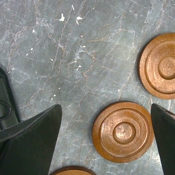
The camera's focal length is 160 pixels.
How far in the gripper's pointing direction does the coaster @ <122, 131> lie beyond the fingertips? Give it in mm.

~33mm

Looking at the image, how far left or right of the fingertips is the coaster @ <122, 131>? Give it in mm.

right: 28mm

